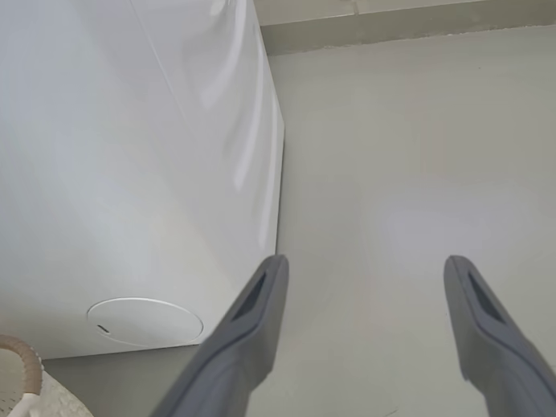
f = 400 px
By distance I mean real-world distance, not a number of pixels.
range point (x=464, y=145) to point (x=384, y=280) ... 288 mm.
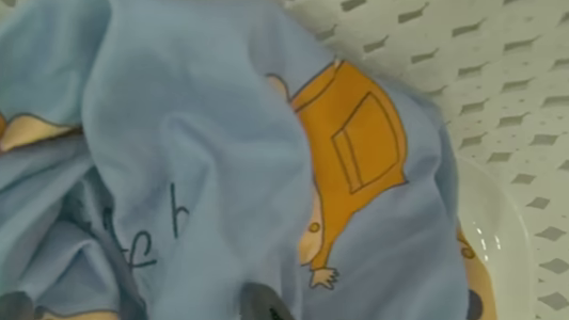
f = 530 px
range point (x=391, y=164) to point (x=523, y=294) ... 89 mm.
